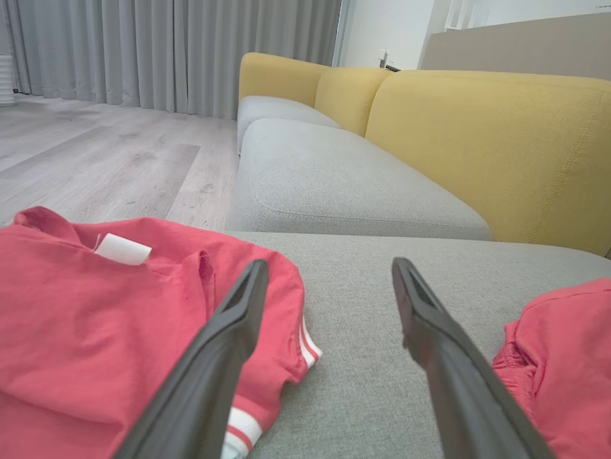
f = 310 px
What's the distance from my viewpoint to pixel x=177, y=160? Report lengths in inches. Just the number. 71.4
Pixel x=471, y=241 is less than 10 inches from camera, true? no
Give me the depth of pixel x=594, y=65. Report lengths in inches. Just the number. 31.9
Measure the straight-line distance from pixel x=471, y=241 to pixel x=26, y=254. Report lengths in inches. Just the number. 20.0
